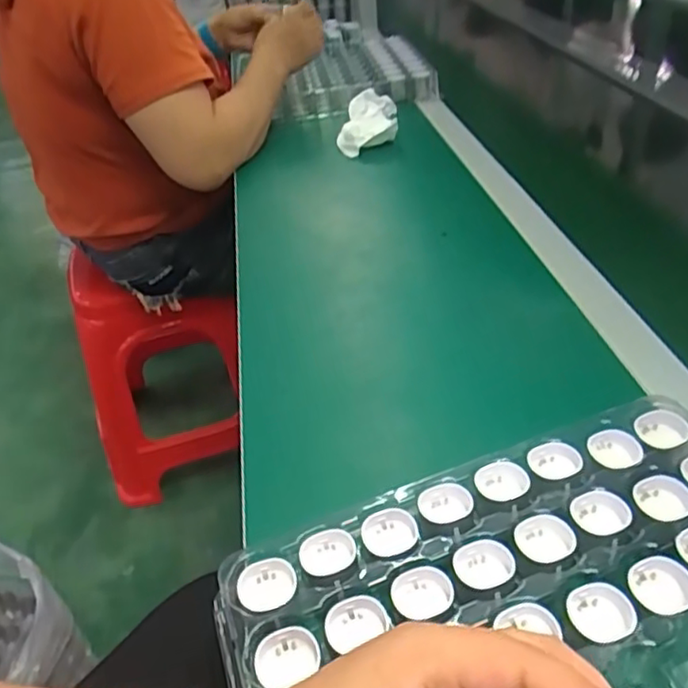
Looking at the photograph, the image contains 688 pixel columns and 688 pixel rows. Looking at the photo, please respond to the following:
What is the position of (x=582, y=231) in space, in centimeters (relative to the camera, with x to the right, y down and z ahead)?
(78.8, -37.2, 207.5)

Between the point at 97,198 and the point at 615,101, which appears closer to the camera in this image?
the point at 97,198

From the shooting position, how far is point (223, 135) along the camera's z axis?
2.731ft

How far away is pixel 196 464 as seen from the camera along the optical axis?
131.3cm

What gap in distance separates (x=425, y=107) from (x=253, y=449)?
630mm

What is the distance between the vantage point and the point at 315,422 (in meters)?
0.661

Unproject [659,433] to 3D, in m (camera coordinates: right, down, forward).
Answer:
(0.199, 0.056, 0.396)

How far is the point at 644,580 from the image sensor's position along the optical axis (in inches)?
12.50

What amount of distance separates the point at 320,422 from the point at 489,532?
341 mm

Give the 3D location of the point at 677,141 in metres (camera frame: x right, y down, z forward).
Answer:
(0.944, -0.574, 1.784)

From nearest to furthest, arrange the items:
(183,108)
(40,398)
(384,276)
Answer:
(384,276)
(183,108)
(40,398)

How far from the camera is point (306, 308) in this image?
2.064ft

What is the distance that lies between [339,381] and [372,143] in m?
0.386

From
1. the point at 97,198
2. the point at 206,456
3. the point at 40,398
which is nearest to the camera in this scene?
the point at 97,198

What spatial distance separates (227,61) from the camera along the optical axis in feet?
3.715

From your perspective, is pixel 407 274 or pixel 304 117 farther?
pixel 304 117

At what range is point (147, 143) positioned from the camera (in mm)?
829

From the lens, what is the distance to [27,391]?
1646mm

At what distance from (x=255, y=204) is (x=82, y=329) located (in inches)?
21.58

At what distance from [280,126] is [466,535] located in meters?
0.826

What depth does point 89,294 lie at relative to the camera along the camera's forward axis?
3.746 ft

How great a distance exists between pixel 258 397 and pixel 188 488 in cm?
75.4

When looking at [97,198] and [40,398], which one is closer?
[97,198]
